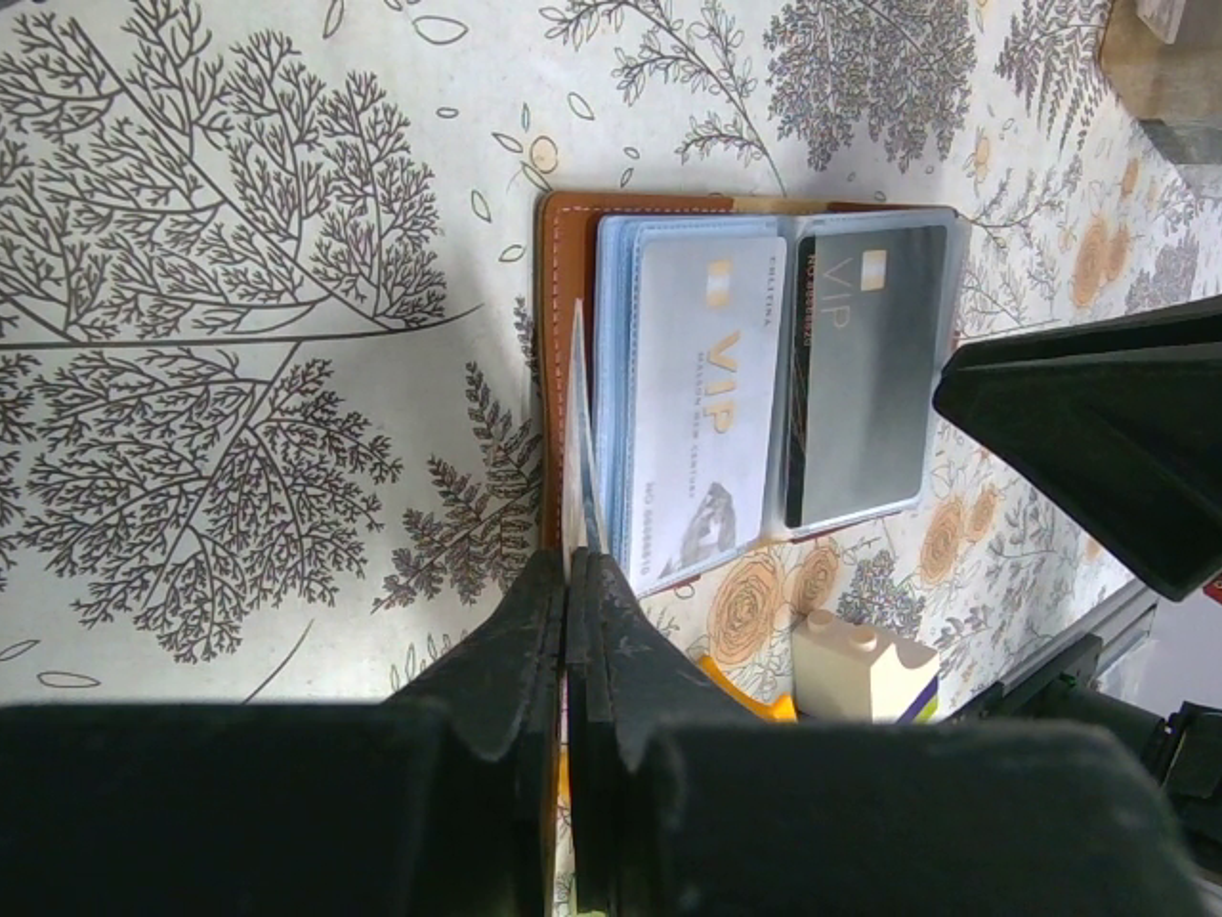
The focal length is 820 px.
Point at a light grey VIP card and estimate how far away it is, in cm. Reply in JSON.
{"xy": [713, 277], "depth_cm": 19.8}
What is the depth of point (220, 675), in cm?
15.0
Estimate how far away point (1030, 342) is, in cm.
23.7
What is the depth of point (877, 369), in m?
0.244
